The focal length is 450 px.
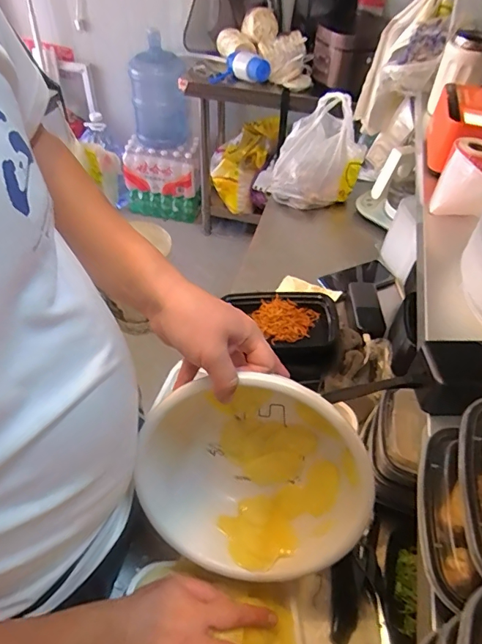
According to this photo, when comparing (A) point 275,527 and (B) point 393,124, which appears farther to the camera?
(B) point 393,124

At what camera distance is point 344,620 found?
1.873 ft

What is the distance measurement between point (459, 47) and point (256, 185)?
1.522 metres

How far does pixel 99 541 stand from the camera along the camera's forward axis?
0.498 m

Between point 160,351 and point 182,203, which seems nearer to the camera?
point 160,351

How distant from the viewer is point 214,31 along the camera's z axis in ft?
6.962

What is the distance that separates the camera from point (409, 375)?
1.431 feet

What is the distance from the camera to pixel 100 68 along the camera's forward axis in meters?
2.402

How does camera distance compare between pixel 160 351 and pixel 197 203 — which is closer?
pixel 160 351

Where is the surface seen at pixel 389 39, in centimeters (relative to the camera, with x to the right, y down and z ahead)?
(36.0, -68.5, 109.1)

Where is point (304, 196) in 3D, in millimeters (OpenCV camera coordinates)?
(172, -342, 1225)

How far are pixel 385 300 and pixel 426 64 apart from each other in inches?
20.09

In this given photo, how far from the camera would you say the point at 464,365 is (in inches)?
16.45

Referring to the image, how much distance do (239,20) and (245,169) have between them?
66.1 cm

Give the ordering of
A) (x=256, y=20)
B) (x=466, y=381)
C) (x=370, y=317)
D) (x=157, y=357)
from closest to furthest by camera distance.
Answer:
(x=466, y=381)
(x=157, y=357)
(x=370, y=317)
(x=256, y=20)

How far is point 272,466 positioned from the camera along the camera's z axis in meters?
0.565

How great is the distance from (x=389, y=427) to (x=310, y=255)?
635 millimetres

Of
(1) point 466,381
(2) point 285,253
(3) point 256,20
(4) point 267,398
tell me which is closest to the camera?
(1) point 466,381

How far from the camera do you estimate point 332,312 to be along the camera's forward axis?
0.806 m

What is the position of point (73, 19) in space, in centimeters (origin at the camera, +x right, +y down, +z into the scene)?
(-86.3, -155.9, 232.2)

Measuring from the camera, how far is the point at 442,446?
1.178 ft

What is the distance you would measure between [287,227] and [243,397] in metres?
0.779

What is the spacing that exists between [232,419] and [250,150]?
216.8 cm
